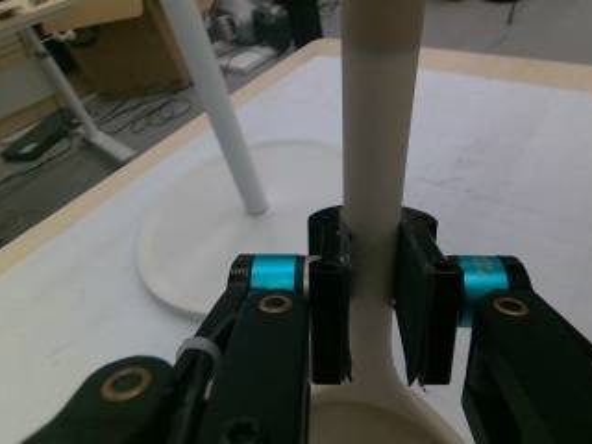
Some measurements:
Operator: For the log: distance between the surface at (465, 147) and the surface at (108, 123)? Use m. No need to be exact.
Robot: Approx. 2.2 m.
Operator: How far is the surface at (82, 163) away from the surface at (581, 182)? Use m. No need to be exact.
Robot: Approx. 2.1 m.
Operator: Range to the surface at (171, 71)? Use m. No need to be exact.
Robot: Approx. 2.2 m.
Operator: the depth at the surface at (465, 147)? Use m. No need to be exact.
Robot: Approx. 0.4 m.
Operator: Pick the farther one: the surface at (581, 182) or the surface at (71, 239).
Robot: The surface at (71, 239).
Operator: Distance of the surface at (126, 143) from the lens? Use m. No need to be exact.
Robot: Approx. 2.0 m.
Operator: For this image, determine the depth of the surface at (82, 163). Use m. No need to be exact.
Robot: Approx. 1.9 m.
